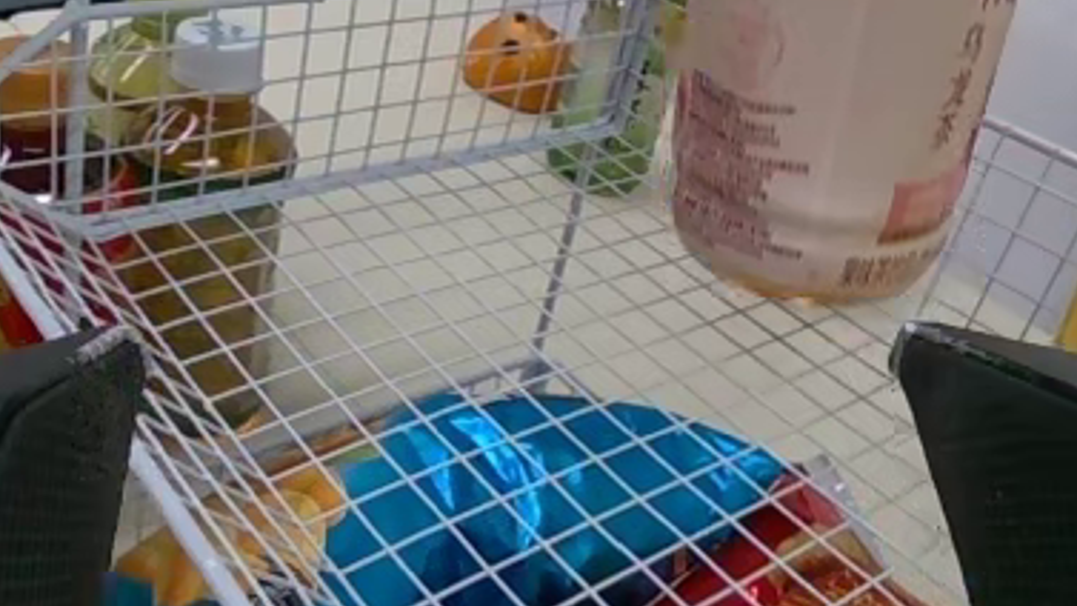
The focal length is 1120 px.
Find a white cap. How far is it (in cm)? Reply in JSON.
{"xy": [218, 58], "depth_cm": 35.3}
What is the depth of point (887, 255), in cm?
21.5
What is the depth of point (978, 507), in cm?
9.1
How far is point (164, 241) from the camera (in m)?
0.330
